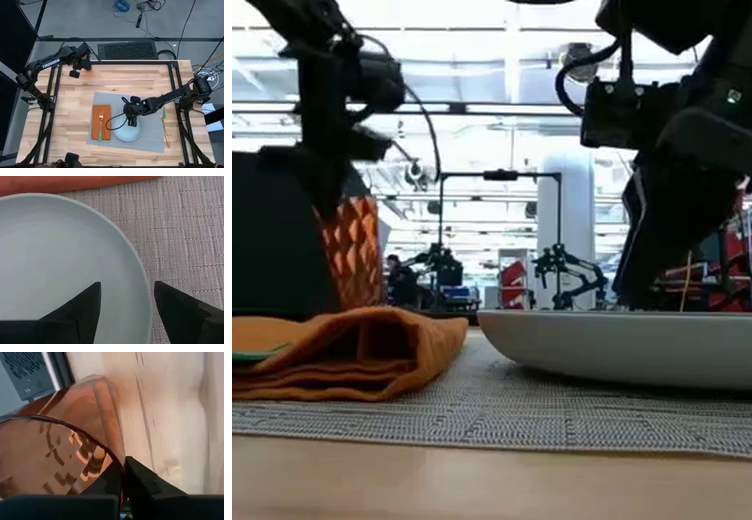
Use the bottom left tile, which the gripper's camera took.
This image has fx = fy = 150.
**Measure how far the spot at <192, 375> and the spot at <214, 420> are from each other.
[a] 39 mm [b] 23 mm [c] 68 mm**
c

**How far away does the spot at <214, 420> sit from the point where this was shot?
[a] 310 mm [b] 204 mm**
b

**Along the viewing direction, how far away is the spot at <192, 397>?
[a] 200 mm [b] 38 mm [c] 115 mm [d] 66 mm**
a

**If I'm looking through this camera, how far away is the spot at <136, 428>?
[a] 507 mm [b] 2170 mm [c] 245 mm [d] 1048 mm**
c

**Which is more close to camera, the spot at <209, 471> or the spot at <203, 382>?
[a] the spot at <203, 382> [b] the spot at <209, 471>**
a

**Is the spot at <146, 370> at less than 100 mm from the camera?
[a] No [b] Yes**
a

